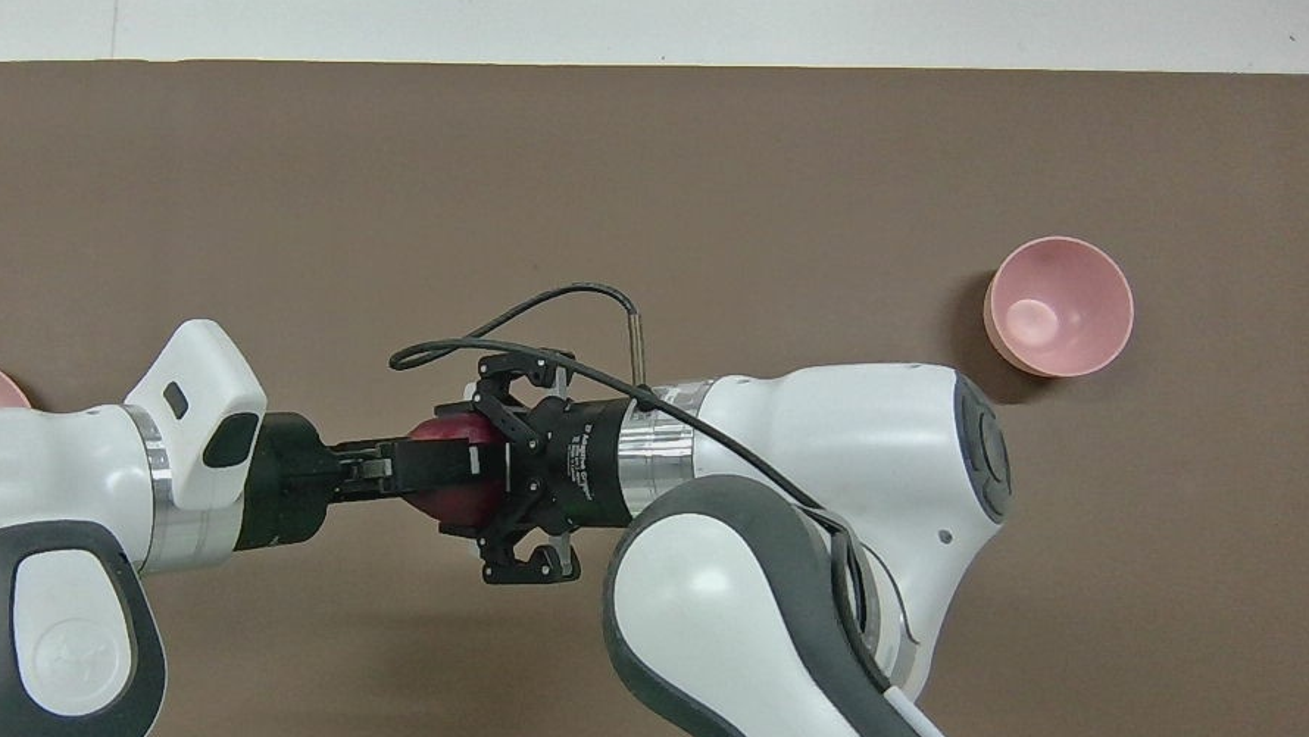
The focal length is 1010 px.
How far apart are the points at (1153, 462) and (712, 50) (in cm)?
54.1
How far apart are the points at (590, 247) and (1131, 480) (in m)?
0.518
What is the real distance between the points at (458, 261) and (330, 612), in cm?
32.8
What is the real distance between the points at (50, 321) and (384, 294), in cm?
29.4
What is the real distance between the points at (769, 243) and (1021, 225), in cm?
23.2
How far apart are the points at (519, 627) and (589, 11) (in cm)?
57.2
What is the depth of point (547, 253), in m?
0.903
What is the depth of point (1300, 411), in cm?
89.0
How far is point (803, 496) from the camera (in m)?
0.473
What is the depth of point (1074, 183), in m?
0.926
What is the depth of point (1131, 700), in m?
0.857
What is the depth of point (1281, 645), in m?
0.859
